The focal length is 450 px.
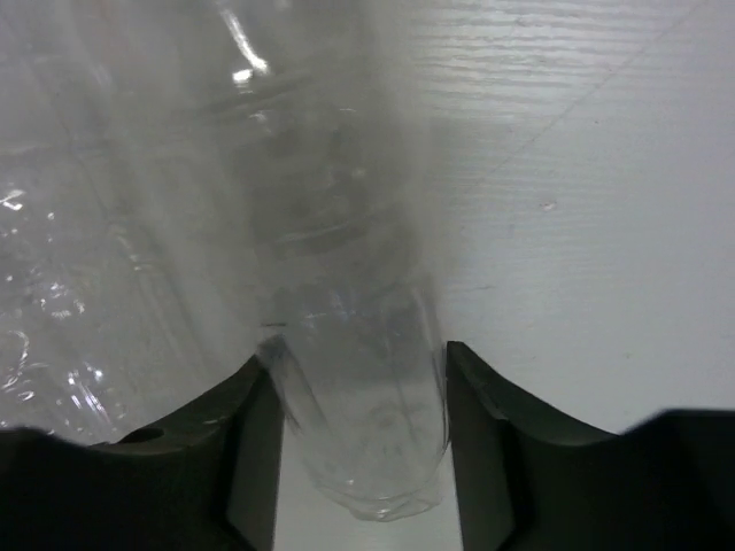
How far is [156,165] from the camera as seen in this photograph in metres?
0.146

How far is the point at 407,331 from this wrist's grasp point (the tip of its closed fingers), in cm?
3.0

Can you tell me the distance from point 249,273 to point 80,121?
0.071m

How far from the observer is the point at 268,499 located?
0.358ft

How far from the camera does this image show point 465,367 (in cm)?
11.3

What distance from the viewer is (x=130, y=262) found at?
0.163m

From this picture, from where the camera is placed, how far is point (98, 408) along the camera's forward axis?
197 mm

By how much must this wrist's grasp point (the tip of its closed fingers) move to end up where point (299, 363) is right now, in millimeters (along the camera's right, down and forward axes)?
(-28, 11, 34)

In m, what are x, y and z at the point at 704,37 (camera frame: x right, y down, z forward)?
(0.095, -0.069, 0.128)

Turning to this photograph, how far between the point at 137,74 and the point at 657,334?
20.6 centimetres

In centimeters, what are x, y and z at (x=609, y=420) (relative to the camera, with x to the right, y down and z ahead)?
(10.6, 6.4, 20.0)

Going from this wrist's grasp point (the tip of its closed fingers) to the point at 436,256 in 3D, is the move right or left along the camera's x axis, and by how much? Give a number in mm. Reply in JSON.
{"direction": "right", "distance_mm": 25}

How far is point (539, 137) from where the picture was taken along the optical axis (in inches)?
5.56

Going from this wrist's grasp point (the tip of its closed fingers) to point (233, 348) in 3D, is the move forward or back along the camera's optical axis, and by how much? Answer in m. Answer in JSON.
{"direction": "forward", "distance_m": 0.032}

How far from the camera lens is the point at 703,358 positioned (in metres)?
0.184

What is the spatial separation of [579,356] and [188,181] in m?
0.162

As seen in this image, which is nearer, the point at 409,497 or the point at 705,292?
the point at 705,292

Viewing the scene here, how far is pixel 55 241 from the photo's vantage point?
0.159 meters

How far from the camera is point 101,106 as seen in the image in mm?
137

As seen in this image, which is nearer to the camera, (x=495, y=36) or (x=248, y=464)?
(x=248, y=464)

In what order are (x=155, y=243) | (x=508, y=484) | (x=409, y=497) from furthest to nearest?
(x=409, y=497) > (x=155, y=243) > (x=508, y=484)

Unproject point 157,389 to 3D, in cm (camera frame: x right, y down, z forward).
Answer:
(-9.2, 4.8, 19.2)

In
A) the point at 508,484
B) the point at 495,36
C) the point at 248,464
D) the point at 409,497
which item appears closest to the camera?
the point at 508,484

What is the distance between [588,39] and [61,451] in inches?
5.96

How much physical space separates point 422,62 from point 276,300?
9.5cm

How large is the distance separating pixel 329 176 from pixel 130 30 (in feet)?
0.227

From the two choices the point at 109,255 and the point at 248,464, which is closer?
the point at 248,464
